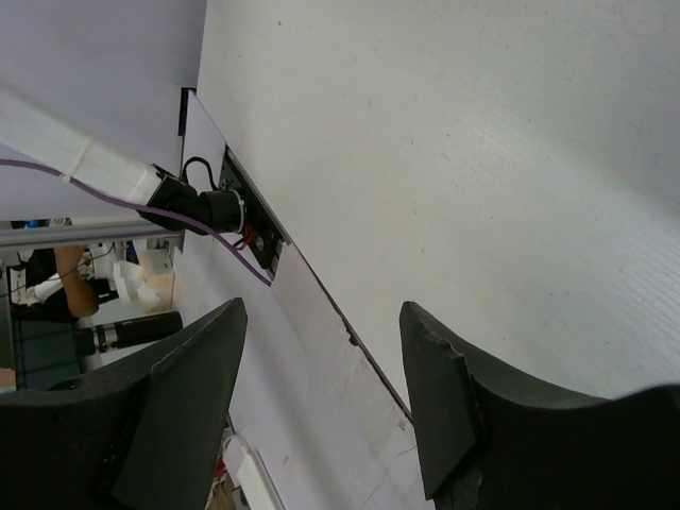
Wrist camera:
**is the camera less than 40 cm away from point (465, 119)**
yes

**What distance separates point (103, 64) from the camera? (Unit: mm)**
683

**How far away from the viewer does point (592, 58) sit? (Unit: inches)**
9.0

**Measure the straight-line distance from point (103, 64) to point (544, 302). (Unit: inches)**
29.8

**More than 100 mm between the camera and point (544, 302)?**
yes

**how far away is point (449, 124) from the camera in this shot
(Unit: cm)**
31.1

